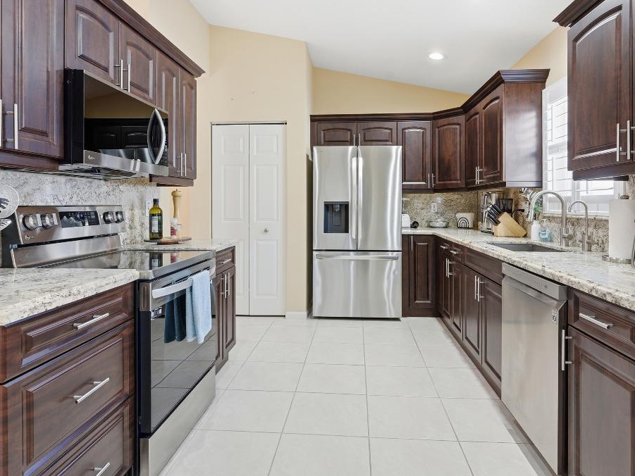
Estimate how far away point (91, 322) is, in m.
1.268
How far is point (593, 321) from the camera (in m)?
1.284
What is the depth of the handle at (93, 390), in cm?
134.7
